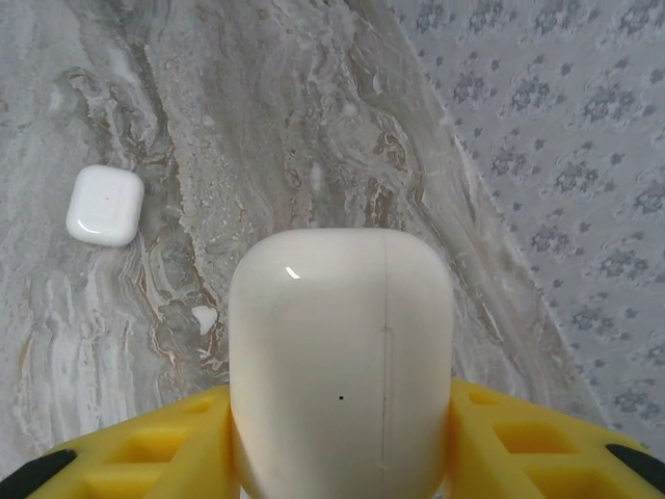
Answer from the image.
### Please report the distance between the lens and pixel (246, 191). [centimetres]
~36.5 cm

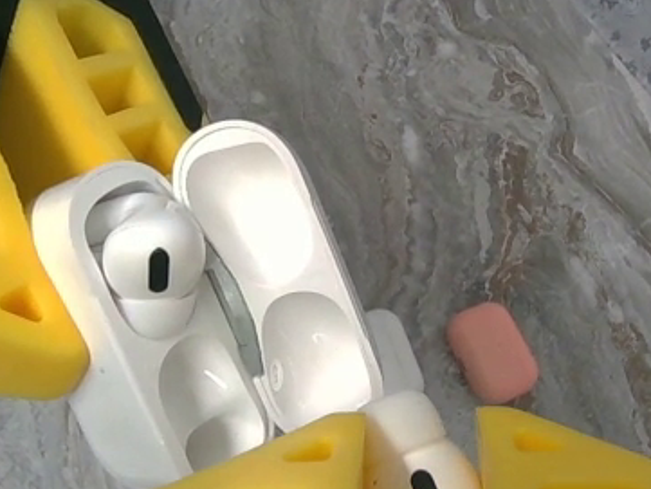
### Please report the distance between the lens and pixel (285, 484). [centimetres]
~7.5 cm

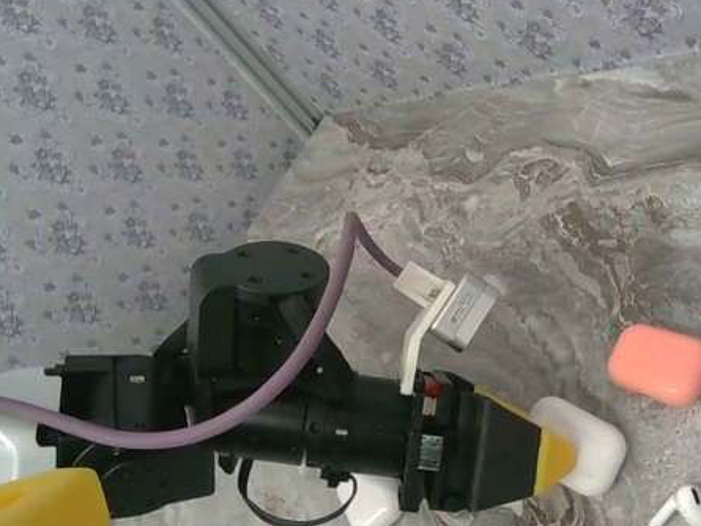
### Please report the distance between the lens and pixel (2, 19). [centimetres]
~71.3 cm

